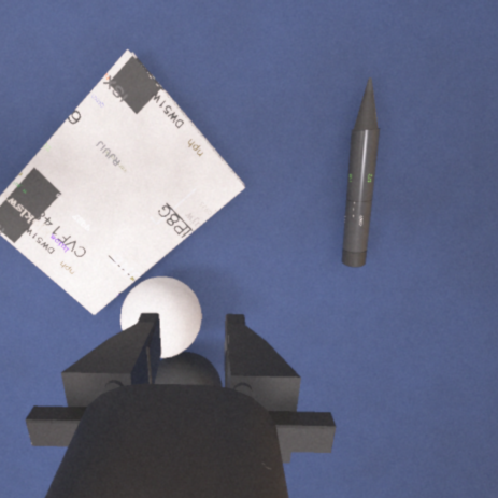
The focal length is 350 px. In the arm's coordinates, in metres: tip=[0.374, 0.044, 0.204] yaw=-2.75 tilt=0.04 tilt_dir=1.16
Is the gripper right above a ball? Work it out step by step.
Ball: at (171, 310)
Going straight down, the gripper lands at: (212, 218)
Gap right in the image ≈ -0.027 m
Gap up in the image ≈ -0.056 m
Image right, in the arm's axes = (cos(yaw), sin(yaw)) = (cos(-2.75), sin(-2.75)) = (-0.924, -0.382)
Image up, in the arm's axes = (-sin(yaw), cos(yaw)) = (0.382, -0.924)
Move = gap right × image right + gap up × image up = -0.027 × (-0.924, -0.382) + (-0.056) × (0.382, -0.924) = (0.004, 0.062) m
New position = tip + move = (0.374, 0.044) + (0.004, 0.062) = (0.378, 0.106) m
Length of the move = √(0.004² + 0.062²) = 0.062 m
Lined up (within 0.02 m)? 0.062 ≥ 0.02, so no
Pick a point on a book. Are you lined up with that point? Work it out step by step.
Book: at (113, 188)
Going straight down, the gripper lands at: (212, 218)
Gap right in the image ≈ -0.077 m
Gap up in the image ≈ 0.026 m
Image right, in the arm's axes = (cos(yaw), sin(yaw)) = (cos(-2.75), sin(-2.75)) = (-0.924, -0.382)
Image up, in the arm's axes = (-sin(yaw), cos(yaw)) = (0.382, -0.924)
Move = gap right × image right + gap up × image up = -0.077 × (-0.924, -0.382) + 0.026 × (0.382, -0.924) = (0.081, 0.005) m
New position = tip + move = (0.374, 0.044) + (0.081, 0.005) = (0.455, 0.049) m
Length of the move = √(0.081² + 0.005²) = 0.081 m
Lined up (within 0.02 m)? 0.081 ≥ 0.02, so no
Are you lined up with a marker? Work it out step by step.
Marker: at (360, 181)
Going straight down, the gripper lands at: (212, 218)
Gap right in the image ≈ 0.109 m
Gap up in the image ≈ 0.036 m
Image right, in the arm's axes = (cos(yaw), sin(yaw)) = (cos(-2.75), sin(-2.75)) = (-0.924, -0.382)
Image up, in the arm's axes = (-sin(yaw), cos(yaw)) = (0.382, -0.924)
Move = gap right × image right + gap up × image up = 0.109 × (-0.924, -0.382) + 0.036 × (0.382, -0.924) = (-0.087, -0.075) m
New position = tip + move = (0.374, 0.044) + (-0.087, -0.075) = (0.287, -0.031) m
Length of the move = √((-0.087)² + (-0.075)²) = 0.115 m
Lined up (within 0.02 m)? 0.115 ≥ 0.02, so no
